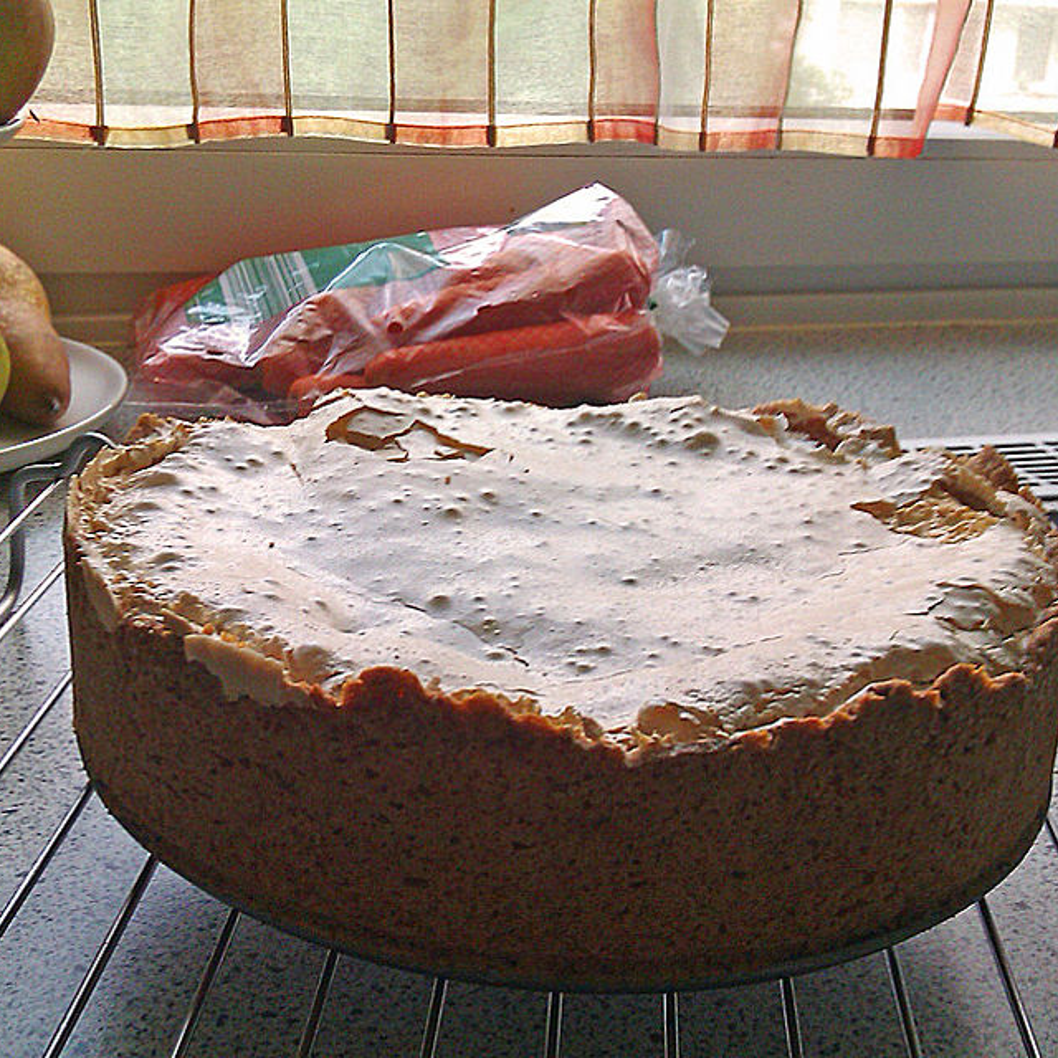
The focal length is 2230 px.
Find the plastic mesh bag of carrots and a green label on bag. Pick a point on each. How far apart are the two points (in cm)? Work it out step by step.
Plastic mesh bag of carrots: pixel (430, 318), depth ≈ 101.6 cm
Green label on bag: pixel (308, 278), depth ≈ 104.3 cm
Offset across the image ≈ 6.2 cm
Depth offset = 104.3 − 101.6 = 2.7 cm
Total distance = √(offset across the image² + depth offset²) = √(6.2² + 2.7²) = 6.8 cm
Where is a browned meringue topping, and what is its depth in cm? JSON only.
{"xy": [569, 556], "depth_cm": 68.7}
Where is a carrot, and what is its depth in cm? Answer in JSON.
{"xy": [531, 362], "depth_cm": 100.9}
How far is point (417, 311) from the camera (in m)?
1.016
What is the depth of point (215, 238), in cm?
110.5
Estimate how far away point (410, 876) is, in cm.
62.4
